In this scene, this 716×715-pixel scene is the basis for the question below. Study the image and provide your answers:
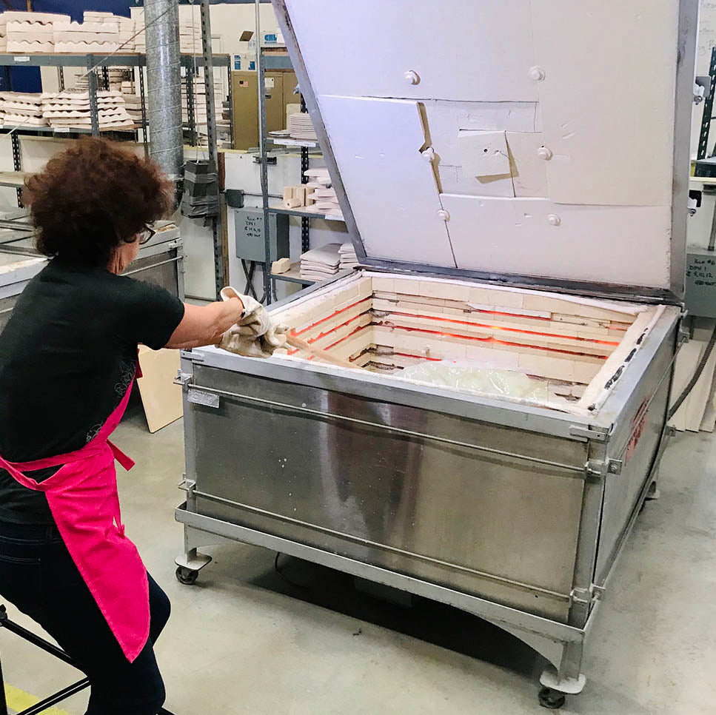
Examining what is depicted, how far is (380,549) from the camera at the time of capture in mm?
1927

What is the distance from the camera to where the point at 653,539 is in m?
2.59

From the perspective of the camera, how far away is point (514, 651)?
205 cm

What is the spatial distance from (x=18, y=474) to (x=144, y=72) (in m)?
3.99

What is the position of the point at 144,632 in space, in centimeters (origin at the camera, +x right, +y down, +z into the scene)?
(-36, 47, 132)

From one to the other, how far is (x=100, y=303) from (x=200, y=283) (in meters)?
3.95

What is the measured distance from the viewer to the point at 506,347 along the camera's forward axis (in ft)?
8.51

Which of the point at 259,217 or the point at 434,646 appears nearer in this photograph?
the point at 434,646

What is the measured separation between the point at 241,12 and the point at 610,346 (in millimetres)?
5571

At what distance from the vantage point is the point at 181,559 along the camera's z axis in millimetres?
2256

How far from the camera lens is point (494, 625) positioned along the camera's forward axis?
2139 mm

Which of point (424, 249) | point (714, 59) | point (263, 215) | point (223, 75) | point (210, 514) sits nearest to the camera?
point (210, 514)

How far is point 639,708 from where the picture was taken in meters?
1.85

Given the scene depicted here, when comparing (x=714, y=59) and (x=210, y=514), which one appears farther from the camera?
(x=714, y=59)

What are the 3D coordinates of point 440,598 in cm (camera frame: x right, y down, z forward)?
(20, 58, 187)

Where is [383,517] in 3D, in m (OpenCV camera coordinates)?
(0.06, 0.39, 1.89)

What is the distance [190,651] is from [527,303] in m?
1.44

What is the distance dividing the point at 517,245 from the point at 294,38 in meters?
0.90

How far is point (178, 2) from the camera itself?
3.82 metres

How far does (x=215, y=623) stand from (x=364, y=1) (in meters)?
1.67

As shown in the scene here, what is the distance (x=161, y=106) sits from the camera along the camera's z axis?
3.97m

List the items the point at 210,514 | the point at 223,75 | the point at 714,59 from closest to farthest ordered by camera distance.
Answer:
1. the point at 210,514
2. the point at 714,59
3. the point at 223,75
